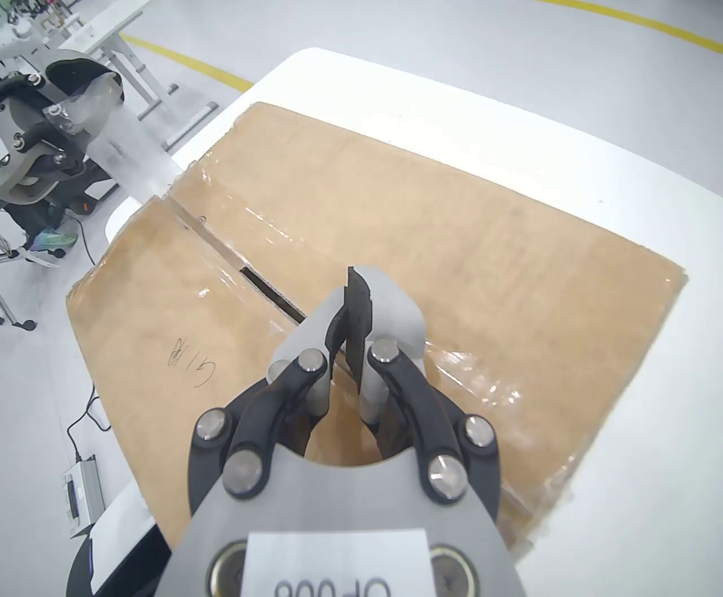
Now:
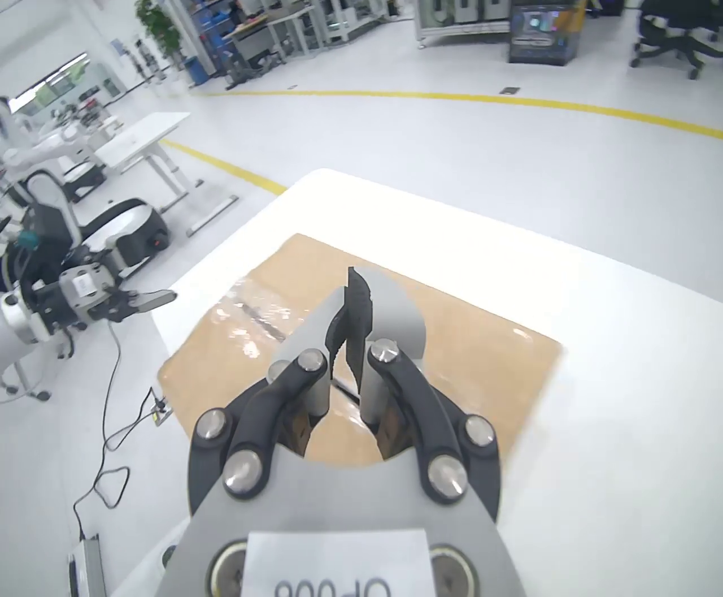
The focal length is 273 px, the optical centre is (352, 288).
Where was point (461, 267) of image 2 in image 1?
[489, 176]
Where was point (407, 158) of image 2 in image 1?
[418, 61]
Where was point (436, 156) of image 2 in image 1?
[453, 61]
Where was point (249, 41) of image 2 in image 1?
out of view
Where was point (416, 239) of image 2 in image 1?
[430, 140]
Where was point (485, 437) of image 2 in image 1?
on the gripper
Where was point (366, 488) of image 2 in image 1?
on the gripper
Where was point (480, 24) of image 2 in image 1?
out of view
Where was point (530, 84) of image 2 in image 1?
out of view
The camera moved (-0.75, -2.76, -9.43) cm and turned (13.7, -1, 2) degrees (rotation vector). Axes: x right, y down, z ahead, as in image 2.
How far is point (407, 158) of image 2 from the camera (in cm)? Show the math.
In image 1: (418, 61)
Lens distortion: too large to triangulate
Estimated depth ≈ 175.0 cm
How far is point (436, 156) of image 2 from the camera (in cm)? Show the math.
In image 1: (453, 61)
Lens distortion: too large to triangulate
Estimated depth ≈ 167.0 cm
